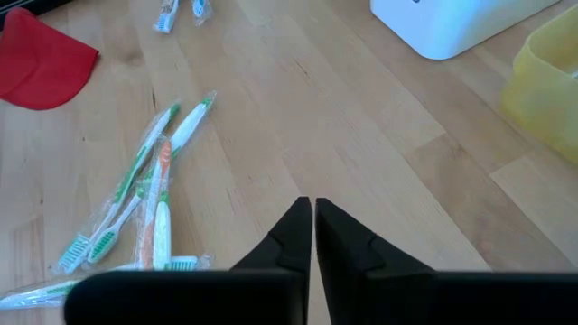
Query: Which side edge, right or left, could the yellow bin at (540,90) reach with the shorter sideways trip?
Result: Right.
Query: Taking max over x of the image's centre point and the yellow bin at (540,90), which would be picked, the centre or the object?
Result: The object.
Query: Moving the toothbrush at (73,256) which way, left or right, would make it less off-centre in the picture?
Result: Right.
